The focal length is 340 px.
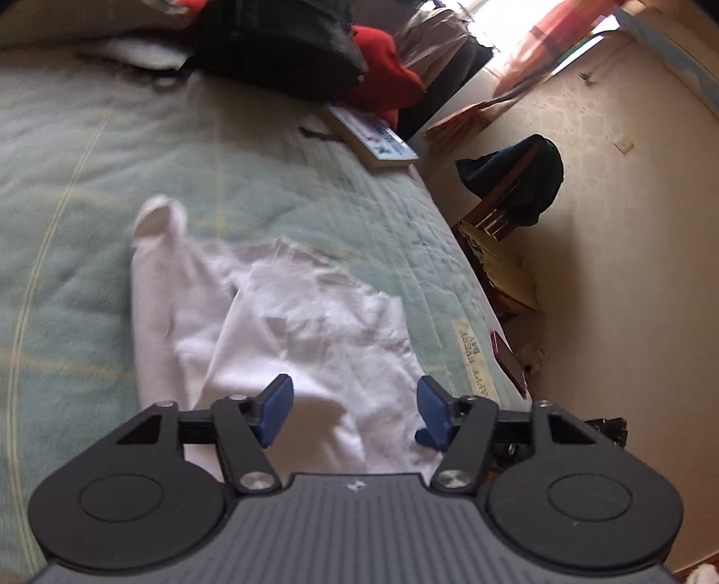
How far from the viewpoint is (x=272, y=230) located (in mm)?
354

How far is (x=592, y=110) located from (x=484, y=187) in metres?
0.91

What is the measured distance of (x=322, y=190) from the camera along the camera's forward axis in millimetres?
472

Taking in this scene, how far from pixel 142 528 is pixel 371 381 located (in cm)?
29.1

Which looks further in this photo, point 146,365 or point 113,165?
point 113,165

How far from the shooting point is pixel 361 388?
0.31m

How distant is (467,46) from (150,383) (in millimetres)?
2125

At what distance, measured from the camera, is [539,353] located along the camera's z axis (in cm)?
143.2

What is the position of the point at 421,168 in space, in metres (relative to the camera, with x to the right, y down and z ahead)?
(0.431, -0.885, 2.048)

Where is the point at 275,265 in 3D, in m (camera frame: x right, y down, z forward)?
(-0.077, -0.037, 0.318)

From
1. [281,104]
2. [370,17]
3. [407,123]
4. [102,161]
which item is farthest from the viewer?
[407,123]

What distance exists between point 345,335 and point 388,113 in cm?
90.4

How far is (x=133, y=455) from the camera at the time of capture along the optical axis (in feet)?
0.20

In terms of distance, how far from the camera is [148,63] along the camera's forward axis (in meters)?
0.34

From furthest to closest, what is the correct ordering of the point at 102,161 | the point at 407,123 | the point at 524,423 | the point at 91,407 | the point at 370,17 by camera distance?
the point at 407,123, the point at 370,17, the point at 102,161, the point at 91,407, the point at 524,423

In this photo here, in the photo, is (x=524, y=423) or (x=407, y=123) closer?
(x=524, y=423)

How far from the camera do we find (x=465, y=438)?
7.6 cm

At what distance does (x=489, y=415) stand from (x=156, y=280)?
0.23m

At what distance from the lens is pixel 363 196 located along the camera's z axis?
1.839 feet

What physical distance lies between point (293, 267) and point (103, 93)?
36.4 centimetres

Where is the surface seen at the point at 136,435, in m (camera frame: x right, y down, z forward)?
(-0.060, 0.036, 0.073)

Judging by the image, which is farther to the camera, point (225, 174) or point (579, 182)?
point (579, 182)

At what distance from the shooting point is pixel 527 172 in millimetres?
1099
